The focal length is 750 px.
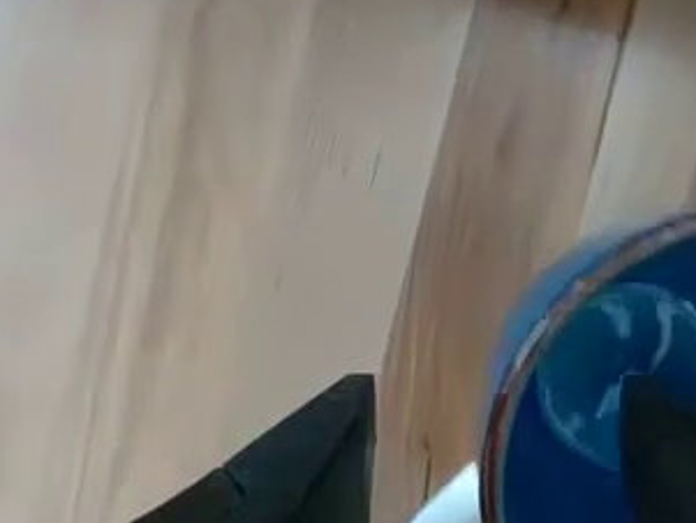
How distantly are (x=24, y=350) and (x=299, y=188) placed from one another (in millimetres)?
93

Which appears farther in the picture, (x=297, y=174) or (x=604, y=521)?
(x=297, y=174)

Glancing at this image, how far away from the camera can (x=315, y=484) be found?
72 mm

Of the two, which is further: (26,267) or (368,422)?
(26,267)

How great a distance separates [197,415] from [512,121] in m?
0.124

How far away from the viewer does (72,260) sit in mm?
226

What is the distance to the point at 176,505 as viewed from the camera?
6.9 centimetres

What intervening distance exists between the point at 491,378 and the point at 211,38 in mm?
125

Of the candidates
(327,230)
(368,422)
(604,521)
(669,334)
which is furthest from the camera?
(327,230)

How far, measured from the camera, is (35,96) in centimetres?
22.6

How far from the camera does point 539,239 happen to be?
0.208m

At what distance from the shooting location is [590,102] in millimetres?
205

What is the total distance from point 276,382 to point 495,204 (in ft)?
0.266

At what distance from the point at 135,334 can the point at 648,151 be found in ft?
0.511

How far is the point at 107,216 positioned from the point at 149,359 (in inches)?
1.69

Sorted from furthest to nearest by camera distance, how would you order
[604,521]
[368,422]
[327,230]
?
[327,230], [604,521], [368,422]

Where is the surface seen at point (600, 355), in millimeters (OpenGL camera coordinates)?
(70, -26, -200)

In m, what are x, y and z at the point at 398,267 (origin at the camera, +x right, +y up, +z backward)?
(0.015, -0.002, -0.214)

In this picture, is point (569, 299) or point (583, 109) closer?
point (569, 299)

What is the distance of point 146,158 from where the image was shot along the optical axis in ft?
0.730

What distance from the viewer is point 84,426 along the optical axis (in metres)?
0.228

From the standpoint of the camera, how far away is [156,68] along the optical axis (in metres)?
0.221

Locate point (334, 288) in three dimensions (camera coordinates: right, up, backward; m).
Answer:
(-0.003, -0.008, -0.216)
